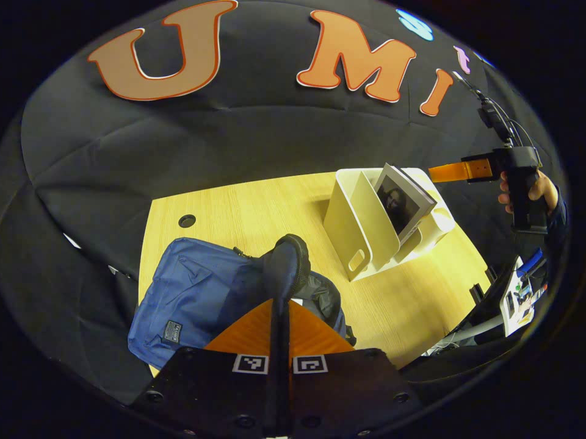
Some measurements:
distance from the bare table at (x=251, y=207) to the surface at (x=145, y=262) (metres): 0.390
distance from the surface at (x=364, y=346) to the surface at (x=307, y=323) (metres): 0.395
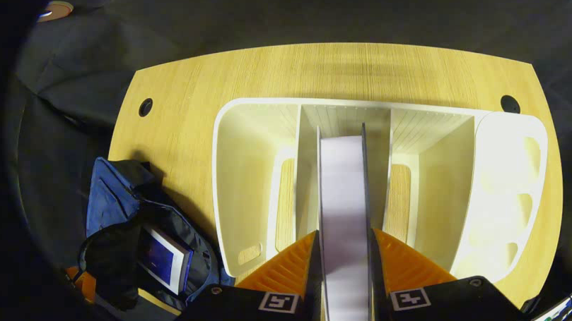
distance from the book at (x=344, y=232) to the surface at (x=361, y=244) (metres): 0.014
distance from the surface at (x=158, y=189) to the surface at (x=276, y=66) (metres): 0.362
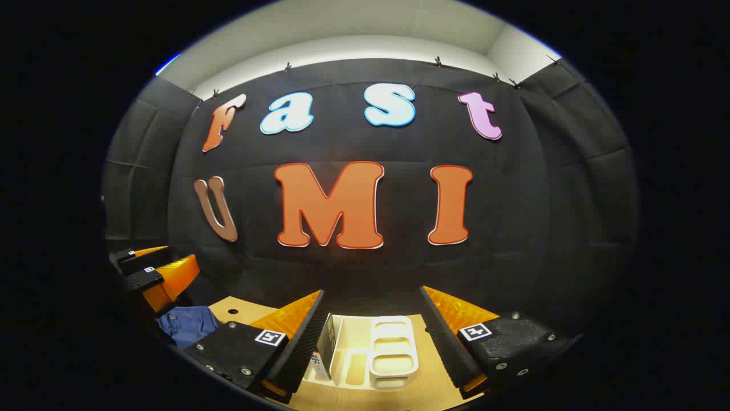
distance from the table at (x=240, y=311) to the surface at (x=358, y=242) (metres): 0.650
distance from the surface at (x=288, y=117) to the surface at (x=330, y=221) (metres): 0.461
